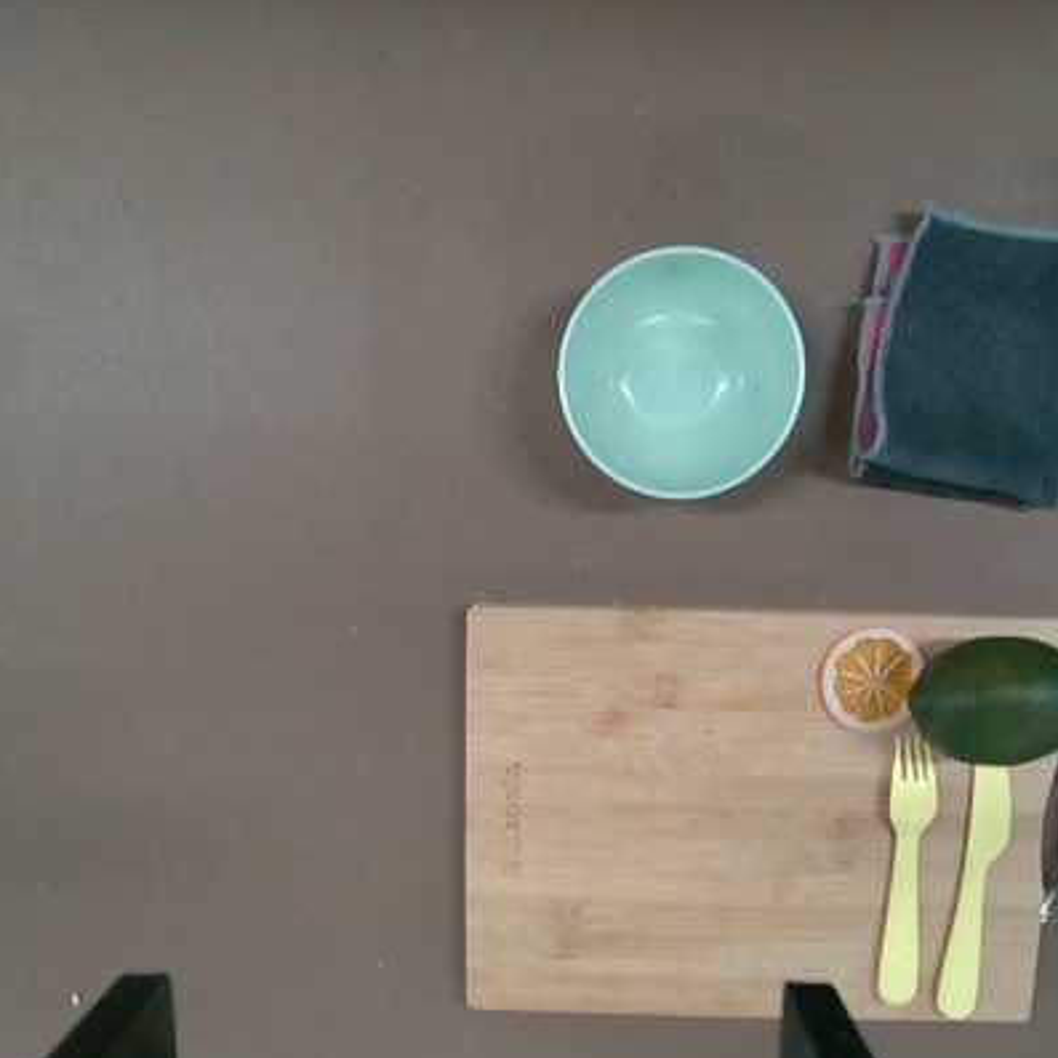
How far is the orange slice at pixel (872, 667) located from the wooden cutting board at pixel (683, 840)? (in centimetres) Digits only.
14.2
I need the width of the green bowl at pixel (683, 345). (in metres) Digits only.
0.120
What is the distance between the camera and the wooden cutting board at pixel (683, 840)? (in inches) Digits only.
22.9
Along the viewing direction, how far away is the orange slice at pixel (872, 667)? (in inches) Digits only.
21.9
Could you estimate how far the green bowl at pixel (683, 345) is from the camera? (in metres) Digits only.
0.537
